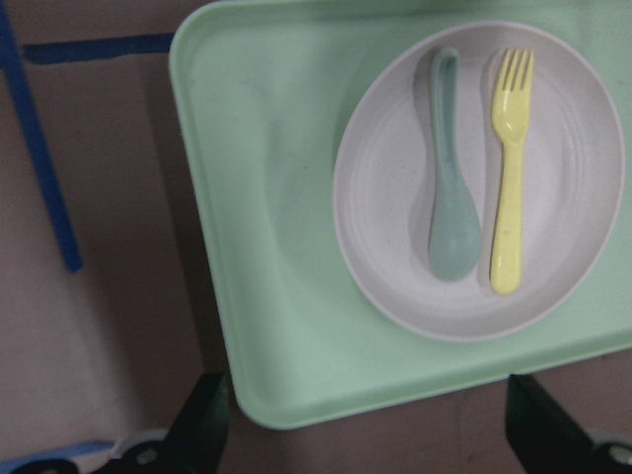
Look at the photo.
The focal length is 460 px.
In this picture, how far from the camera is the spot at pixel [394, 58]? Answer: 10.8 in
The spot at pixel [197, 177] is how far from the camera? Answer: 10.2 in
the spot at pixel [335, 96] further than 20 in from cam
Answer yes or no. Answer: no
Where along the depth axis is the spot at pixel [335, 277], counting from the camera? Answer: 11.8 in
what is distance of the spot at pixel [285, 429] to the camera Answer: 12.5 in
